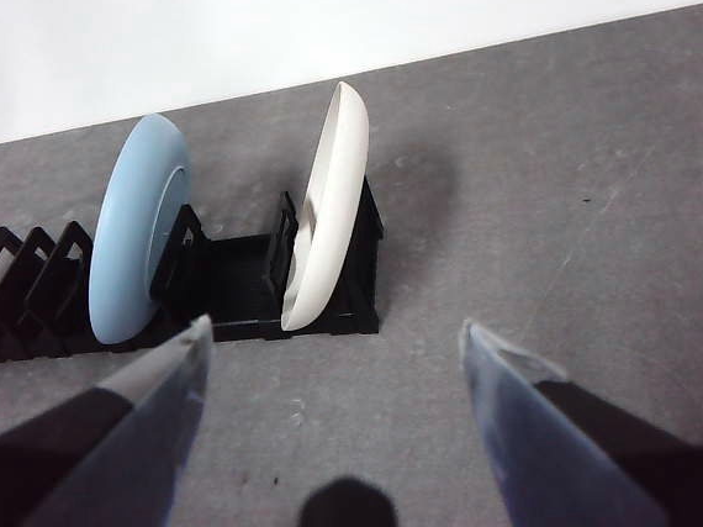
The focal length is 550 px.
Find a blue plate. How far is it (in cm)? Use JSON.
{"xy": [138, 225], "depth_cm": 40.5}
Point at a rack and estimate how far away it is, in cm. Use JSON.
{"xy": [195, 285], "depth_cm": 54.4}
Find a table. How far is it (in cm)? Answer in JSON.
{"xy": [553, 182], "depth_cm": 52.1}
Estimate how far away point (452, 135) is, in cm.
60.8
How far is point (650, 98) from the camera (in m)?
0.558
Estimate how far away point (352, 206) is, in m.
0.362
